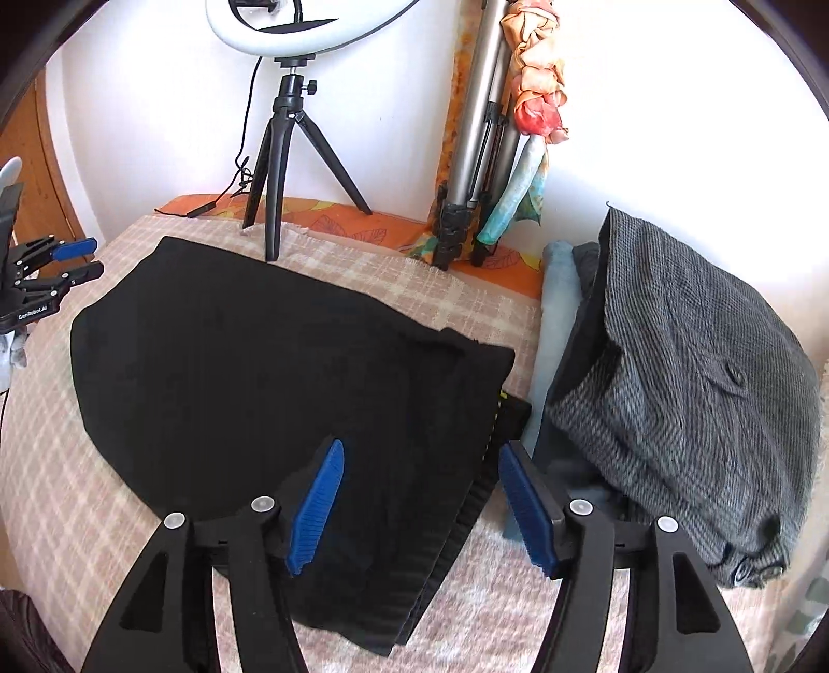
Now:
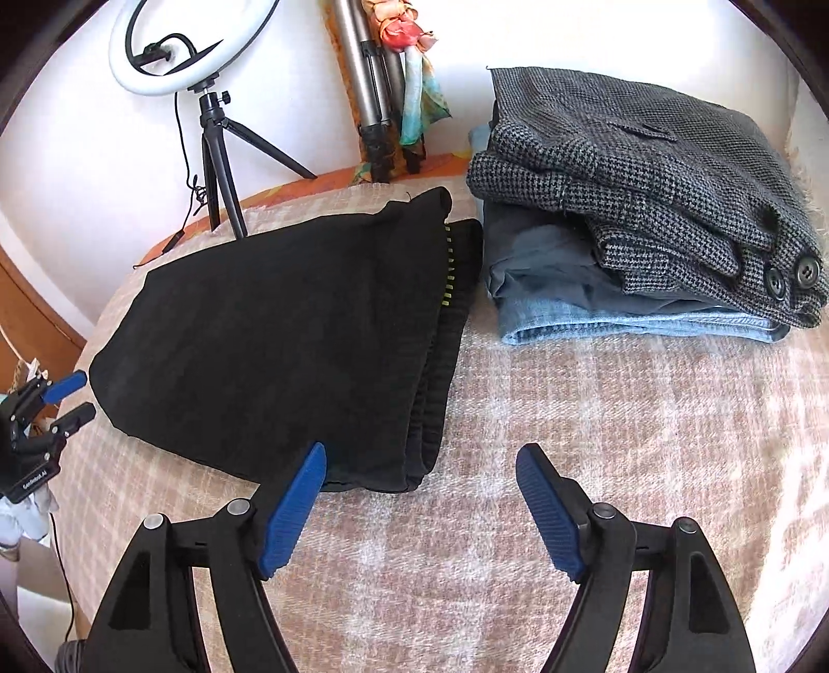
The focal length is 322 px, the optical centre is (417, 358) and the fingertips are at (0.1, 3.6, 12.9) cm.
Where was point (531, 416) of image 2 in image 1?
[500, 607]
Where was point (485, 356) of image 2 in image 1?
[482, 545]
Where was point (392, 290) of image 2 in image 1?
[426, 447]
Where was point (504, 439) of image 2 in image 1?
[472, 620]
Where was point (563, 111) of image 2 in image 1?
[669, 326]
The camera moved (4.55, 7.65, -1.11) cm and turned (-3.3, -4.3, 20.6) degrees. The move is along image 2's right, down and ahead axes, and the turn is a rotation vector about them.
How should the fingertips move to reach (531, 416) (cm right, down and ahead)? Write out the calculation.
In image 1: (500, 607)
Lens distortion: too large to triangulate
Depth: about 14.7 cm
Right of the camera: about 5.5 cm
Down from the camera: about 2.8 cm
From the fingertips = (right, down, depth) - fingertips = (5.5, 2.8, 14.7) - (0.1, 3.6, 12.9) = (5.4, -0.8, 1.8) cm
Is that point where the fingertips would close? no
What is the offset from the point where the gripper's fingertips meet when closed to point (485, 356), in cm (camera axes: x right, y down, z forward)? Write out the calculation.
In image 1: (482, 545)
Lens distortion: too large to triangulate
Depth: about 17.0 cm
Right of the camera = (x - centre x) * depth / focal length = (485 - 417) * 17.0 / 322 = 3.6 cm
Down from the camera = (y - centre y) * depth / focal length = (356 - 358) * 17.0 / 322 = -0.1 cm
From the fingertips = (right, down, depth) - fingertips = (3.6, -0.1, 17.0) - (0.1, 3.6, 12.9) = (3.5, -3.7, 4.1) cm
Is that point where the fingertips would close? no
